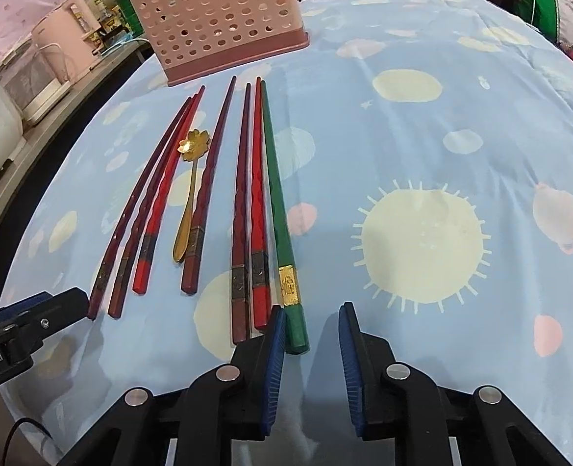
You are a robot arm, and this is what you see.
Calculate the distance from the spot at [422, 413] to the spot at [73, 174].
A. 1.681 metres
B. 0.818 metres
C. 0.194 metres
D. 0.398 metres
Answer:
D.
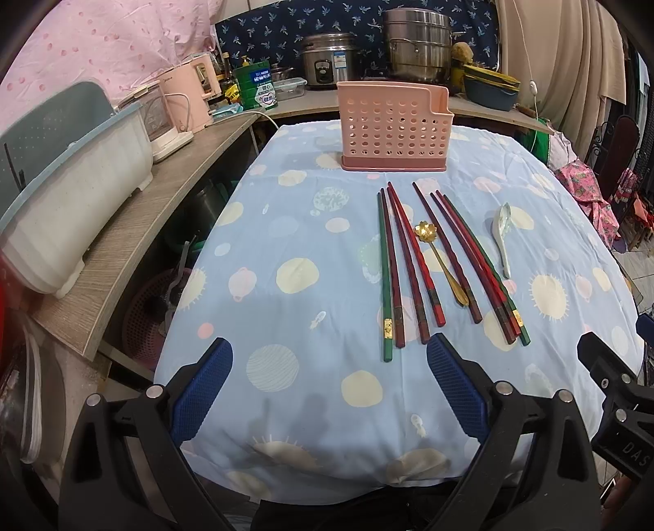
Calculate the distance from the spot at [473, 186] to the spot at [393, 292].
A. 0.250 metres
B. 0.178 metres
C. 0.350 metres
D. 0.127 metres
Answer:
A.
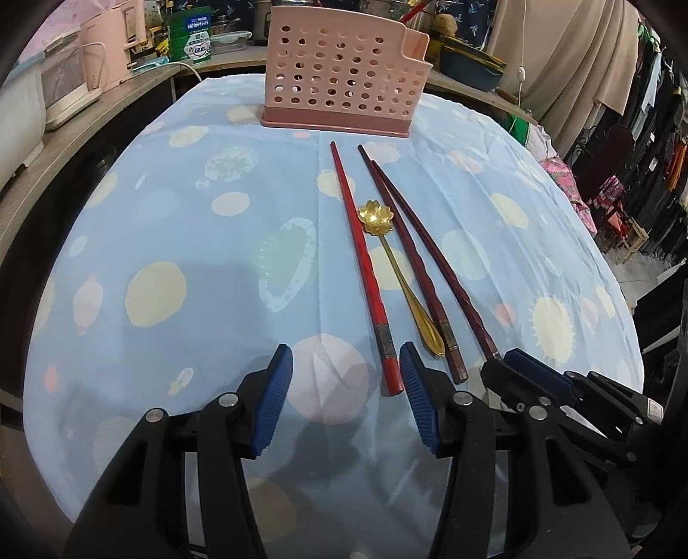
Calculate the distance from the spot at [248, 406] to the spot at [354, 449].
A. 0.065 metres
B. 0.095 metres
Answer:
A.
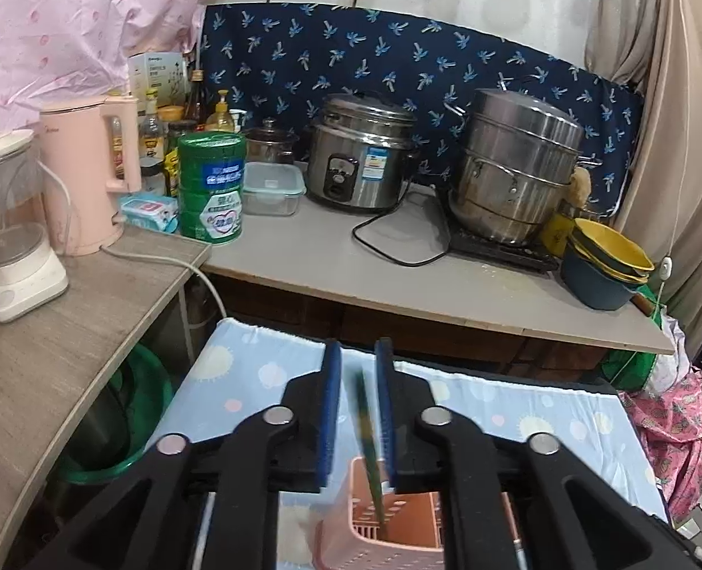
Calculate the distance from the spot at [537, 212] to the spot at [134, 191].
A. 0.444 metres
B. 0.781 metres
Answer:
B.
